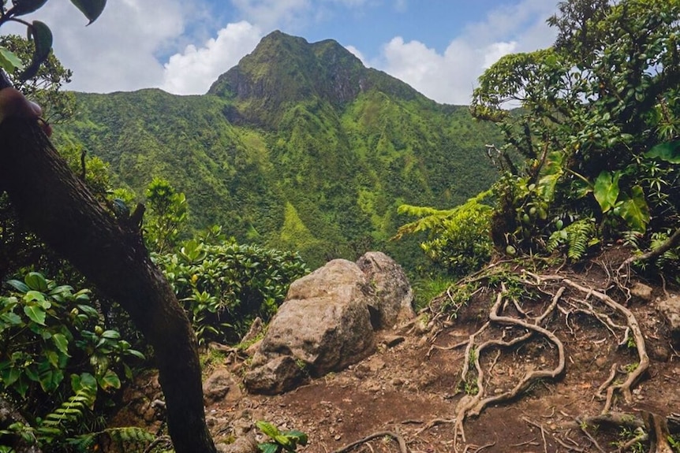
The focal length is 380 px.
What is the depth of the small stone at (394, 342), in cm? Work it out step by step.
Edges: (382, 343), (404, 337)
Physical span: about 38.5 cm
Span in the image = sqrt((404 - 382)^2 + (343 - 337)^2) = 23 px
Distance from the camera = focal length * physical span / span in the image = 380 * 38.5 / 23 = 636.1 cm
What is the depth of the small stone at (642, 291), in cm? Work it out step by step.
Edges: (630, 287), (651, 295)
Physical span: about 29.3 cm
Span in the image = sqrt((651 - 630)^2 + (295 - 287)^2) = 22 px
Distance from the camera = focal length * physical span / span in the image = 380 * 29.3 / 22 = 506.1 cm
